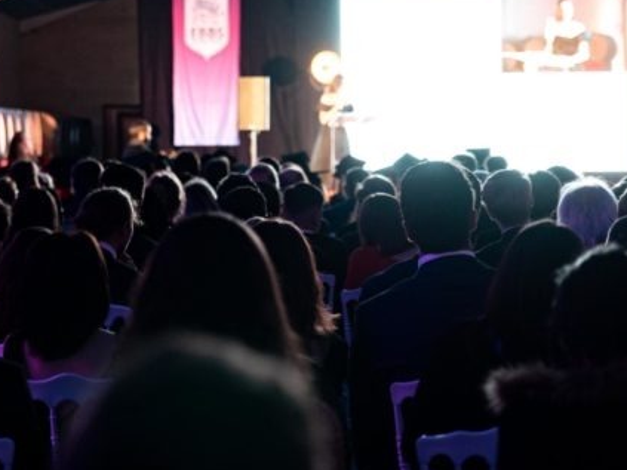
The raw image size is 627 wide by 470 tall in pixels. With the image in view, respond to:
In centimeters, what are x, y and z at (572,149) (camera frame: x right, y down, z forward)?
(300, -99, 1792)

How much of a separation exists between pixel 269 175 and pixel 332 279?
10.0 ft

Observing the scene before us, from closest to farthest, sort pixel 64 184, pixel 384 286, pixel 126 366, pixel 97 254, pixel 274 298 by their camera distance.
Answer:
pixel 126 366, pixel 274 298, pixel 97 254, pixel 384 286, pixel 64 184

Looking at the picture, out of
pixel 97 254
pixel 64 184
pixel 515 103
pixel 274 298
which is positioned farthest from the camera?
pixel 515 103

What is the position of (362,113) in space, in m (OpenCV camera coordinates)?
(0.56, -1.40, 18.01)

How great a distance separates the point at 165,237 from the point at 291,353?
1.11 feet

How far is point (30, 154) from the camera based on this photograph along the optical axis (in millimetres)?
18449

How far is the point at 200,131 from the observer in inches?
749

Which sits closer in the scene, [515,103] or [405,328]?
[405,328]

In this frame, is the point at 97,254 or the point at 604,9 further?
the point at 604,9

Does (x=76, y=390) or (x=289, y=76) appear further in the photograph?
(x=289, y=76)

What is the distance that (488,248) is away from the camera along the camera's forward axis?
5505 mm

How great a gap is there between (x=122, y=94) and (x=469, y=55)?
710 cm

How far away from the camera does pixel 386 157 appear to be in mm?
17827

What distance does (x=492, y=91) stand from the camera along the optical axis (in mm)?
17574

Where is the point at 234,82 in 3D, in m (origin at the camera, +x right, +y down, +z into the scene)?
(-0.95, -1.85, 19.02)

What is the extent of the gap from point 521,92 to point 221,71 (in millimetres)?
3753

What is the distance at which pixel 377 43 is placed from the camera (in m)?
18.0

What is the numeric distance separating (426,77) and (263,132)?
2556 millimetres

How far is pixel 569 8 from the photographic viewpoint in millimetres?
17834

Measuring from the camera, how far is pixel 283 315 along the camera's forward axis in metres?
2.99

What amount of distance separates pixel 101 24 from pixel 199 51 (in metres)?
4.31

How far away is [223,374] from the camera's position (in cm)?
98
